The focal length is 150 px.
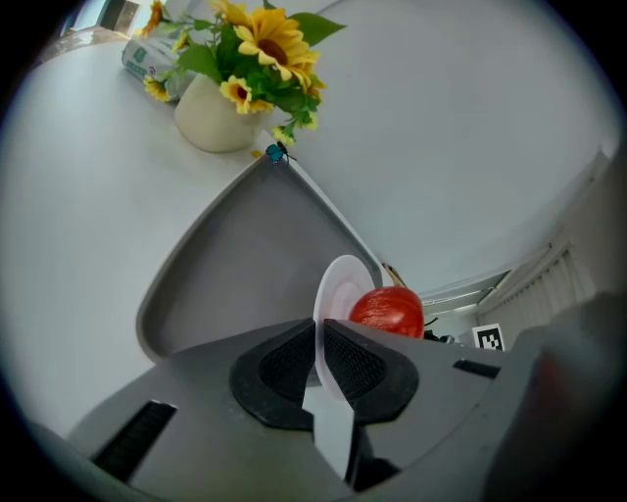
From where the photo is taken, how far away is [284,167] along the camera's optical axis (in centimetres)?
20.6

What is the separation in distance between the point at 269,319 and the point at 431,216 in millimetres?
678

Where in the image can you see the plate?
(337,289)

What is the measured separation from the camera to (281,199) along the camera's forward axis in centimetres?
19.2

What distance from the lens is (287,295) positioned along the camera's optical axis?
155mm

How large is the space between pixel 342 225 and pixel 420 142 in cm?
34.1

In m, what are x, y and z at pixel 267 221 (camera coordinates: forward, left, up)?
(0.164, 0.055, 0.033)

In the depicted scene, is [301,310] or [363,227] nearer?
[301,310]

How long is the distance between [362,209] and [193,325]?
562 mm

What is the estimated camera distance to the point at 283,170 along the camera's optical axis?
0.207m

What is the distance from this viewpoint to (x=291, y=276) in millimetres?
168

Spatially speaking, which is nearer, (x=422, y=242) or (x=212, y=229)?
(x=212, y=229)

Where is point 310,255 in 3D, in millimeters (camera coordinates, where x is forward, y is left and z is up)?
(205, 8, -8)

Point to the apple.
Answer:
[387, 310]

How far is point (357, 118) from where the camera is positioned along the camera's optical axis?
0.287 m

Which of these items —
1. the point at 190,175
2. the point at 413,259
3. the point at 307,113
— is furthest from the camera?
the point at 413,259

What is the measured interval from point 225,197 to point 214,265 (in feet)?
0.210

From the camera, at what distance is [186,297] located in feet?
0.271

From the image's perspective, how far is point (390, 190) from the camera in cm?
44.9
